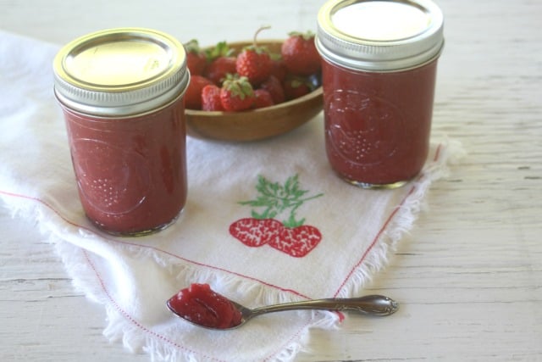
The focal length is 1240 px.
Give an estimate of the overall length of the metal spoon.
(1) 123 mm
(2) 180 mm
1
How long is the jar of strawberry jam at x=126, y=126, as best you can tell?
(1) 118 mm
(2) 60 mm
1
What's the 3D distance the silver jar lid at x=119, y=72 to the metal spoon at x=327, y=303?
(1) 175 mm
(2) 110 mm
1
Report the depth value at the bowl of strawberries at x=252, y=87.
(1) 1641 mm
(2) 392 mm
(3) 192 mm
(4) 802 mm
4
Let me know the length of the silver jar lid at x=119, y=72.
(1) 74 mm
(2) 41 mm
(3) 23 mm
1
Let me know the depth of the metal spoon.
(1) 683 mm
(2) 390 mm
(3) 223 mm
1
